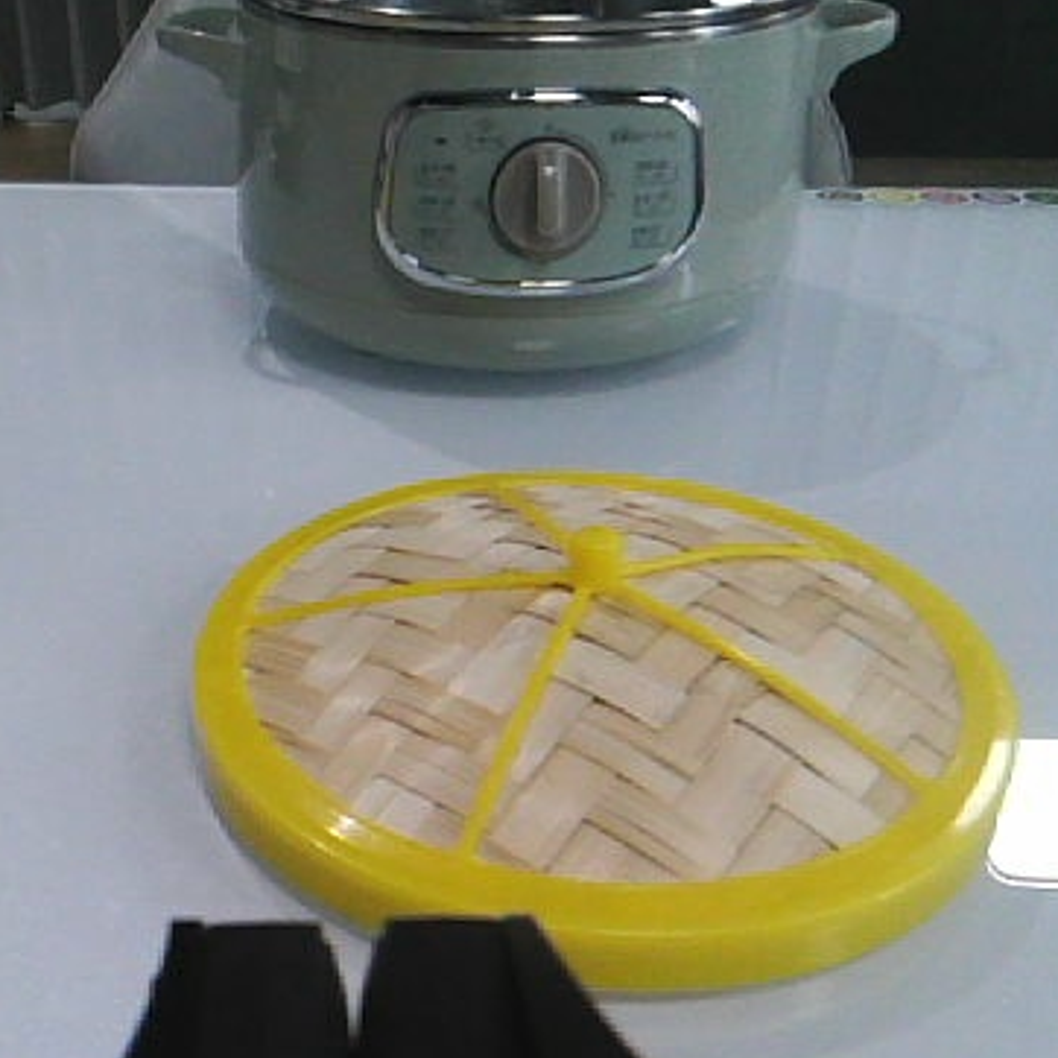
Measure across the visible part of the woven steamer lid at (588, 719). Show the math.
True size ≈ 20.9 cm
Edges: (212, 619), (992, 827)
Size in pixels = sqrt((992 - 212)^2 + (827 - 619)^2) = 807 px
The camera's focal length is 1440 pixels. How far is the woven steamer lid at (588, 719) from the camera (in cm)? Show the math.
Depth = focal length * true size / size in pixels = 1440 * 20.9 / 807 = 37.3 cm
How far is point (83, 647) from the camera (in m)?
0.440
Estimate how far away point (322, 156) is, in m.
0.558
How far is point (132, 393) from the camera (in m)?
0.601
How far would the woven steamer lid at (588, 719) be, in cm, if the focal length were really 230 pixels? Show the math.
Depth = focal length * true size / size in pixels = 230 * 20.9 / 807 = 6.0 cm
